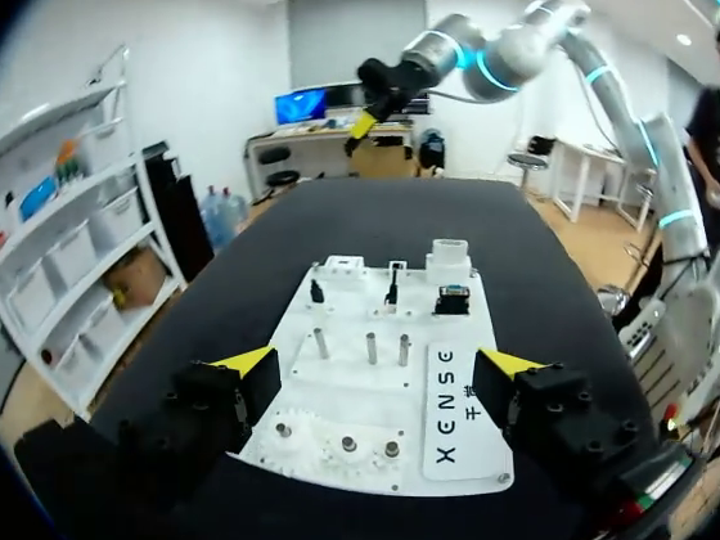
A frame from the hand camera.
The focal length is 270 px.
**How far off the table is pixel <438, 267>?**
Its height is 0.029 m.

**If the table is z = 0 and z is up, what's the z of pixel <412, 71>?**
Its height is 0.297 m.

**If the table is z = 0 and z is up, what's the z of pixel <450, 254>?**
It's 0.047 m up.

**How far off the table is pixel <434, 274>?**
Its height is 0.018 m.

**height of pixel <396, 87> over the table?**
Its height is 0.264 m.

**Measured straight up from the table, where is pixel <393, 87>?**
It's 0.263 m up.

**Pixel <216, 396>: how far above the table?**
It's 0.164 m up.

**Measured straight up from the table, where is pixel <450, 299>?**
It's 0.035 m up.

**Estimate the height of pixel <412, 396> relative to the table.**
Its height is 0.000 m.

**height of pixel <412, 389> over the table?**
It's 0.000 m up.

